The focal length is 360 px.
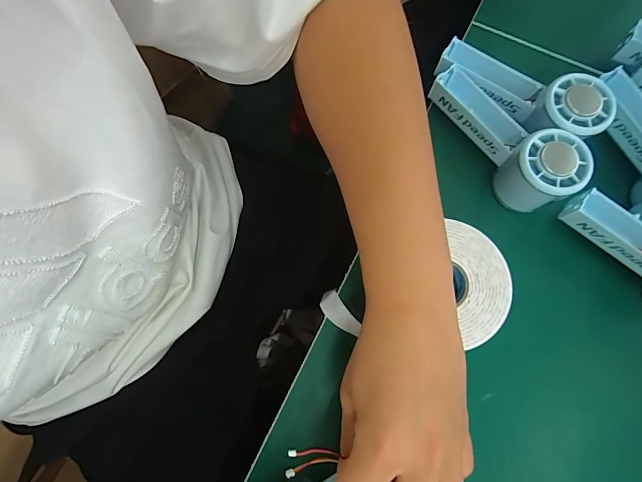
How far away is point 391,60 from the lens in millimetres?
246

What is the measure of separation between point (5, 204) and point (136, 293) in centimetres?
16.1

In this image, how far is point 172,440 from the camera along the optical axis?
45.0 cm

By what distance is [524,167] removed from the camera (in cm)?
29.1

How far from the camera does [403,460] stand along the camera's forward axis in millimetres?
189

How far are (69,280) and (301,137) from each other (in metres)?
0.93

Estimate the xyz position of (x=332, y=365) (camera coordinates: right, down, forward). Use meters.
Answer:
(0.009, 0.106, 0.305)

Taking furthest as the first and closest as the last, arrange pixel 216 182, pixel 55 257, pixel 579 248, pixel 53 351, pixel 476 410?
pixel 216 182
pixel 579 248
pixel 476 410
pixel 53 351
pixel 55 257

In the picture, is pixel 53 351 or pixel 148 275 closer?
pixel 53 351

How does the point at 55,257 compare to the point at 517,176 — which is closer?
the point at 55,257

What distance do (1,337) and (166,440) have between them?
283 millimetres

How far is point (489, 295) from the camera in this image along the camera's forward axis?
0.30 metres

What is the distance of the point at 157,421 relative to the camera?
455mm

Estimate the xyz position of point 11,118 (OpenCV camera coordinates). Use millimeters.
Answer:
(-149, -59, 172)

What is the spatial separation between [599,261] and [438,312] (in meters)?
0.21

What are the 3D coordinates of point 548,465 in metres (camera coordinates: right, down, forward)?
(0.184, 0.182, 0.291)

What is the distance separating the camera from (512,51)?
39.5 centimetres

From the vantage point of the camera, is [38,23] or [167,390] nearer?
[38,23]

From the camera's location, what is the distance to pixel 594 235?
307 mm

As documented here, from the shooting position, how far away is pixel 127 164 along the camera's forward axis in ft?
0.79

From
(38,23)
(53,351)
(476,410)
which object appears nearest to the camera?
(38,23)

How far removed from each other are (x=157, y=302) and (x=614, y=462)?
42.1 centimetres

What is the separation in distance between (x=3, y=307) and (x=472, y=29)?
0.49m
